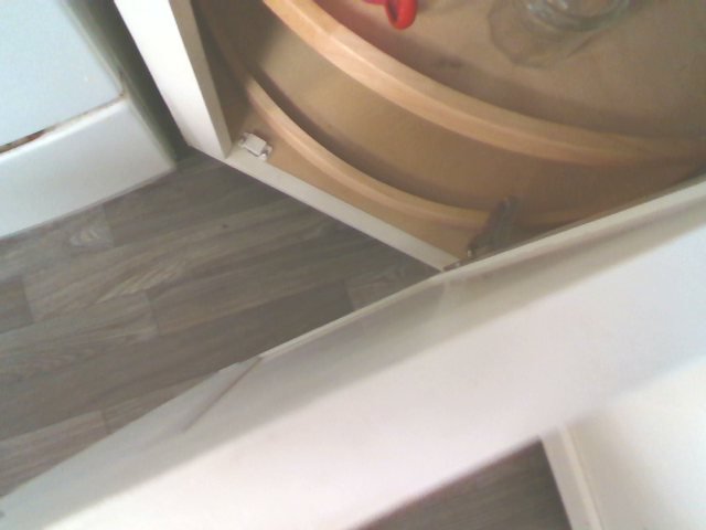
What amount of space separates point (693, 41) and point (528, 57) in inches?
5.34

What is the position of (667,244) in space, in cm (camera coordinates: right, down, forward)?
(5.4, -0.4, 11.4)

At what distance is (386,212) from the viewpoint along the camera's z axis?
2.726 feet

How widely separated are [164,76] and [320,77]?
0.209 metres

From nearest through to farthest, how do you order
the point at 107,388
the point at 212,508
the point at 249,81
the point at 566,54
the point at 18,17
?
the point at 212,508
the point at 18,17
the point at 566,54
the point at 249,81
the point at 107,388

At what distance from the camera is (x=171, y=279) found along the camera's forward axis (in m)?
0.891

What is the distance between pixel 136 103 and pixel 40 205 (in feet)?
0.637

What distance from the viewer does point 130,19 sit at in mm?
480

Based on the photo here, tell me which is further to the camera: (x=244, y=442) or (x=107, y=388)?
(x=107, y=388)

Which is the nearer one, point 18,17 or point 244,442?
point 244,442

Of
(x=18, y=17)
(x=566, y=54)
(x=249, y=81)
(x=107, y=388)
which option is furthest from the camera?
(x=107, y=388)

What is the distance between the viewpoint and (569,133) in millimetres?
470

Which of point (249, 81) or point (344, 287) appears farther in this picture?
point (344, 287)

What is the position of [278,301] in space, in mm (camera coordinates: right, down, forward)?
(-100, 48, 902)

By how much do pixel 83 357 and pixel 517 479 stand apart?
1.972ft

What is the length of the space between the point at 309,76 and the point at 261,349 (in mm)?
364

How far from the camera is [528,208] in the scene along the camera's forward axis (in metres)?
0.777

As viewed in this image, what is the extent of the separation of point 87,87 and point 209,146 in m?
0.221

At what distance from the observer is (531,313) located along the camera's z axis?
0.363 ft

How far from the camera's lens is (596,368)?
0.110 m

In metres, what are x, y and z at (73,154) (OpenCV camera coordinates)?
(-0.264, -0.107, 0.637)

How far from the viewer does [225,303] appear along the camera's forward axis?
89.6 cm

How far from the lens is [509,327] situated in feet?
0.361
